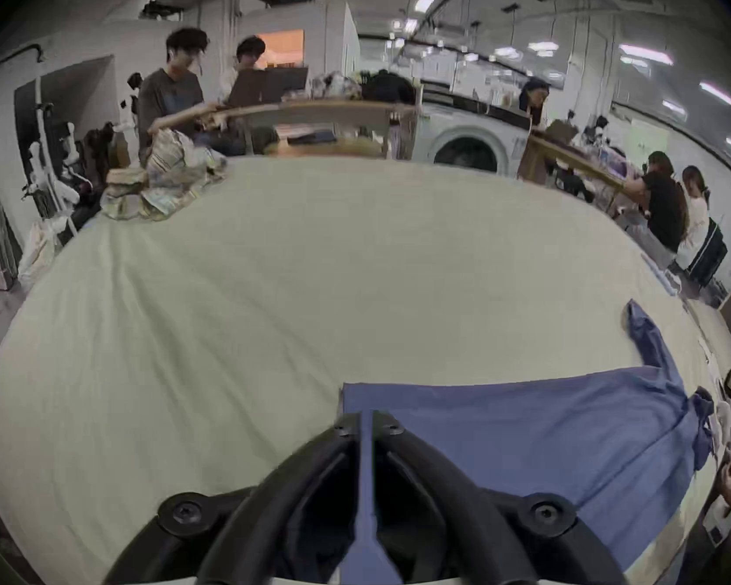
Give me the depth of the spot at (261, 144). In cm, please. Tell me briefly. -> Measured from the camera, the spot at (261, 144) is 128.9 cm away.
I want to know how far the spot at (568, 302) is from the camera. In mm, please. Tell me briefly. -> Along the camera's viewing axis, the spot at (568, 302) is 294 mm out.
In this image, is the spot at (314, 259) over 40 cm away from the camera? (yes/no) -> No.
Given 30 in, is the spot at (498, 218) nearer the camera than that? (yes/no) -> Yes.
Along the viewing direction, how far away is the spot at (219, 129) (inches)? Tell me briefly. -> Looking through the camera, the spot at (219, 129) is about 42.0 in away.
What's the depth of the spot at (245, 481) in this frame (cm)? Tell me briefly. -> Along the camera's viewing axis, the spot at (245, 481) is 13.2 cm out.
